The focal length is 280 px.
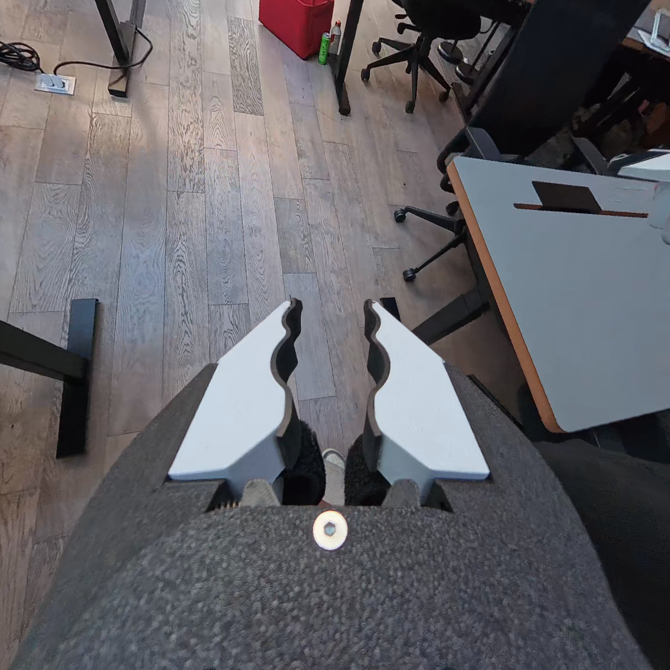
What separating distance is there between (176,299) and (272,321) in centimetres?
124.1

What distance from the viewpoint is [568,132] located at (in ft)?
8.221

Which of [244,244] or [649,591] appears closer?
[649,591]

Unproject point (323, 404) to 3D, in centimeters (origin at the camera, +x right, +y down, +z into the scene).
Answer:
(-4.8, 29.1, 118.0)

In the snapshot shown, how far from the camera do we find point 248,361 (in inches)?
3.72

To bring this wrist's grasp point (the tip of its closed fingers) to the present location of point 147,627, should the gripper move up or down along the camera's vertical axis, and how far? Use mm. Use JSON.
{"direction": "down", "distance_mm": 55}

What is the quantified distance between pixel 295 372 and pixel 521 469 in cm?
115.8

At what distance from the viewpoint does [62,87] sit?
4.493 ft

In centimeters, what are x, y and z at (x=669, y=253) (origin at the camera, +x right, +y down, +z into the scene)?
(107.1, -26.1, 90.1)

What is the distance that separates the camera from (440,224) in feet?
4.911

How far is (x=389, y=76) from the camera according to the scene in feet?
6.889

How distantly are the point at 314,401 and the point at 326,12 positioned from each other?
2.398 m

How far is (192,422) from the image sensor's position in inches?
2.92

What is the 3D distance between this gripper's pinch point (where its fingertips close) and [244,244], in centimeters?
132.7

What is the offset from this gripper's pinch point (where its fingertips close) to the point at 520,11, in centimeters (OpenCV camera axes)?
(92.4, -159.7, 124.8)

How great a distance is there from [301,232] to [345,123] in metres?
0.933

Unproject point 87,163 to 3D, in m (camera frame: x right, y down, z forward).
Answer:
(-1.122, -0.776, 1.273)

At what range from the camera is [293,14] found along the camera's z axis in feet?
5.687

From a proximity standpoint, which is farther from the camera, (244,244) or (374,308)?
(244,244)

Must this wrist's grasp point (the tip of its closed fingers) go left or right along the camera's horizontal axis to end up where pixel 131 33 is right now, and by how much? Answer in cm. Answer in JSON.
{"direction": "left", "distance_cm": 112.9}

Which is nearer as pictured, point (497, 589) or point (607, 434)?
point (497, 589)

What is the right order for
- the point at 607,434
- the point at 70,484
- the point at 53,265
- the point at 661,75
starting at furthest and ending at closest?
1. the point at 661,75
2. the point at 53,265
3. the point at 70,484
4. the point at 607,434

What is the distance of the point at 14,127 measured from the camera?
4.081ft

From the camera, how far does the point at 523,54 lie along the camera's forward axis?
3.017ft

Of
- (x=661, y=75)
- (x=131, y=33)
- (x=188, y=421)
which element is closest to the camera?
(x=188, y=421)

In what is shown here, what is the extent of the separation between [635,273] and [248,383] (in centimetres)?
117.9

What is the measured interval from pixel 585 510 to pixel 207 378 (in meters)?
0.249
